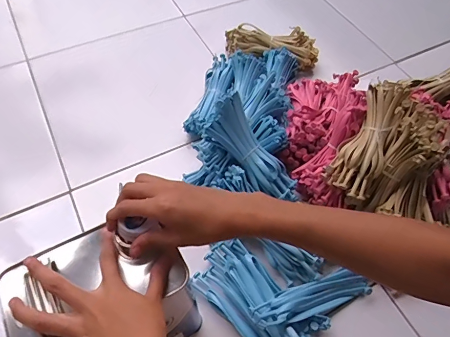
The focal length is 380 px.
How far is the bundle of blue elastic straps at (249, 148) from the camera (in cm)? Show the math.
Opposite edges: (228, 95), (295, 200)
Physical size ≈ 21.8 cm
Size in the image = √((295 − 228)² + (200 − 95)²) = 125 px
Depth = focal length × physical size ÷ size in the image = 380 × 21.8 ÷ 125 = 66.3 cm
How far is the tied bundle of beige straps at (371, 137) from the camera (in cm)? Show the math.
Opposite edges: (408, 84), (345, 204)
Physical size ≈ 22.1 cm
Size in the image = √((408 − 345)² + (204 − 84)²) = 136 px
Depth = focal length × physical size ÷ size in the image = 380 × 22.1 ÷ 136 = 61.8 cm
